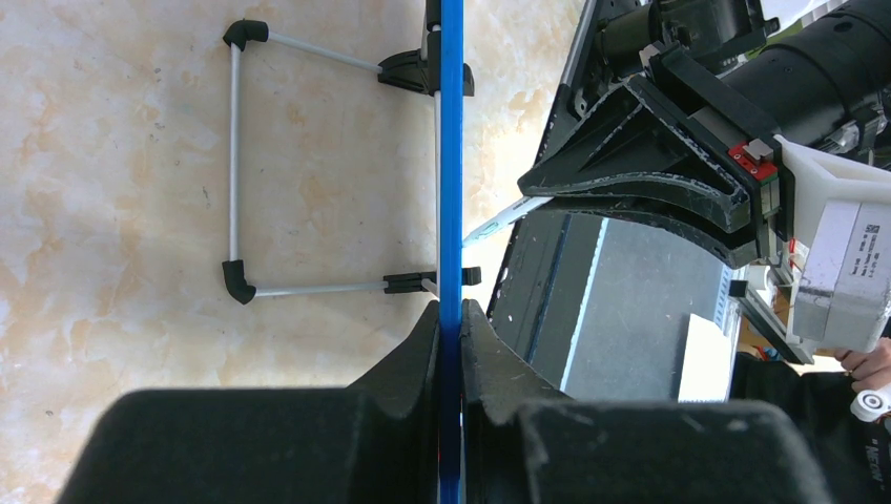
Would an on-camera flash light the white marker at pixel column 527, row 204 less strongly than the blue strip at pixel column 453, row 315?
Yes
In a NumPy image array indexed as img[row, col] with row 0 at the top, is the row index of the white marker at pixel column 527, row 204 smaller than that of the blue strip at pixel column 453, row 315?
Yes
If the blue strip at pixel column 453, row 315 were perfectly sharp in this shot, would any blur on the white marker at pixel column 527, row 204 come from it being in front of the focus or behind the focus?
Behind the focus
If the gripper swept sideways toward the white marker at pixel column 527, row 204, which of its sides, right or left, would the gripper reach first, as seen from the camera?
Left
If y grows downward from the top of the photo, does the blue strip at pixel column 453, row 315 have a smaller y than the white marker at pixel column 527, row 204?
No
